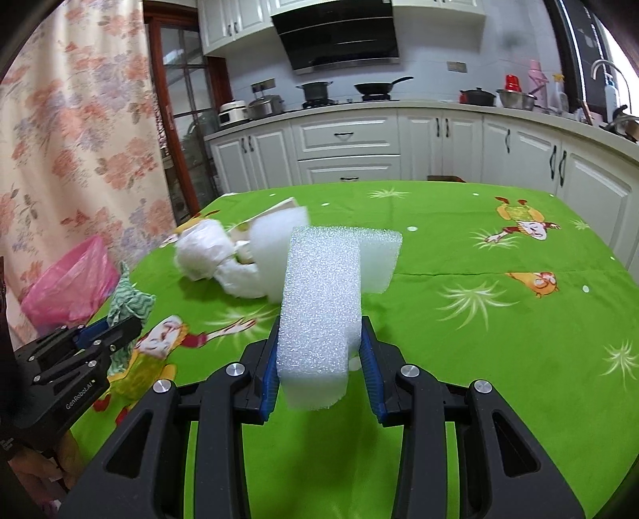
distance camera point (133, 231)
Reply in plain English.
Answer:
The distance from the camera to point (133, 231) is 57.0 centimetres.
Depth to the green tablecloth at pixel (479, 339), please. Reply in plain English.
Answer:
The green tablecloth at pixel (479, 339) is at a depth of 15.1 centimetres.
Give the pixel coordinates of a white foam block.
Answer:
(320, 311)
